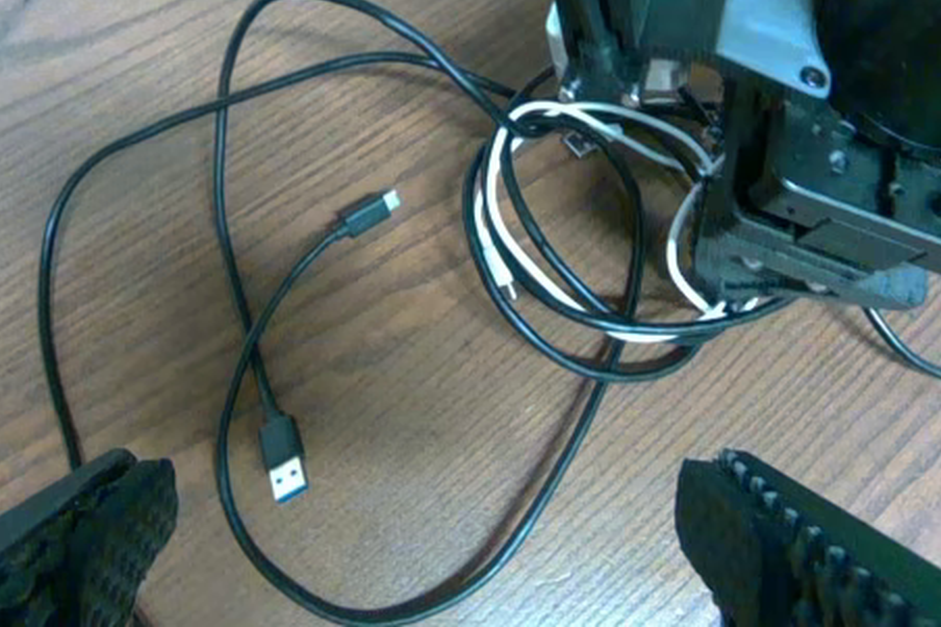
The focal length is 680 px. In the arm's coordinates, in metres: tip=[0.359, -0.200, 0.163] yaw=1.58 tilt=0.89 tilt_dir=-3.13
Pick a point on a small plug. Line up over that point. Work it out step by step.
Small plug: at (280, 436)
Spot straight below the gripper: (422, 536)
Error right in the image ≈ -0.054 m
Error up in the image ≈ 0.034 m
Image right, in the arm's axes = (cos(yaw), sin(yaw)) = (cos(1.58), sin(1.58)) = (-0.009, 1.000)
Image up, in the arm's axes = (-sin(yaw), cos(yaw)) = (-1.000, -0.009)
Move = error right × image right + error up × image up = -0.054 × (-0.009, 1.000) + 0.034 × (-1.000, -0.009) = (-0.034, -0.054) m
Target = tip + move = (0.359, -0.200) + (-0.034, -0.054) = (0.325, -0.254) m
Distance to move = √((-0.034)² + (-0.054)²) = 0.064 m
Lined up already (within 0.02 m)? 0.064 ≥ 0.02, so no
